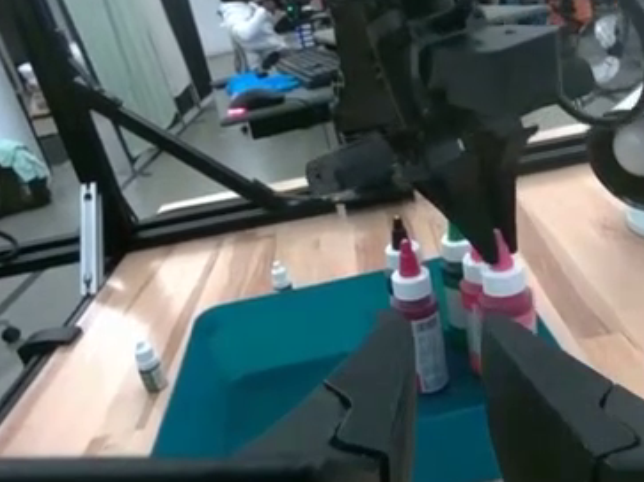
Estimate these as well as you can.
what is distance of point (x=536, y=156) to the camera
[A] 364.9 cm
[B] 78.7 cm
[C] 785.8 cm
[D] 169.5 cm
B
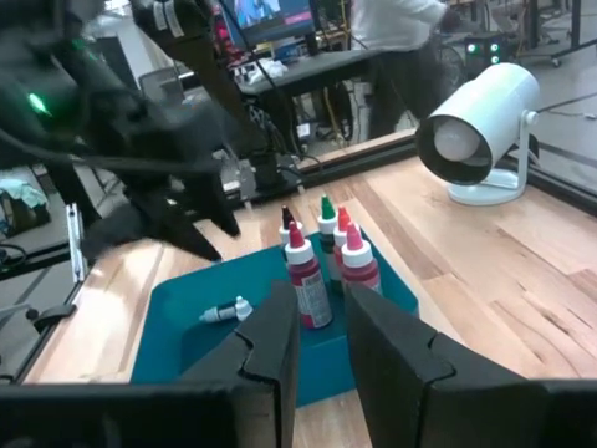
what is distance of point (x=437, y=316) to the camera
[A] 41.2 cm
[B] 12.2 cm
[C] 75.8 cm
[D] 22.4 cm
A
